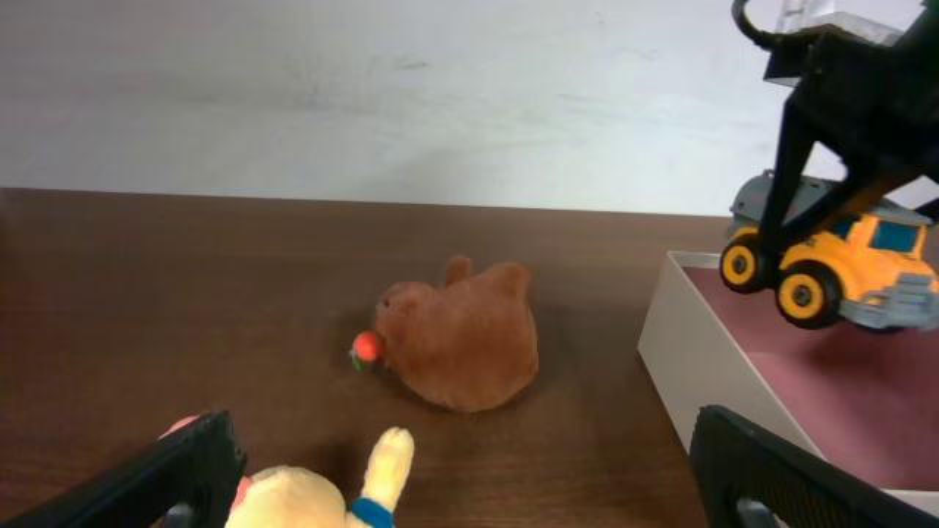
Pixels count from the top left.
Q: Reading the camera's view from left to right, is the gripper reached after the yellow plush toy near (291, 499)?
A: yes
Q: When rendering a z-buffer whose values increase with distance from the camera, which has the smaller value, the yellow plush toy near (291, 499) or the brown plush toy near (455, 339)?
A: the yellow plush toy
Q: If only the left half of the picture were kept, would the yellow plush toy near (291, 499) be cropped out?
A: no
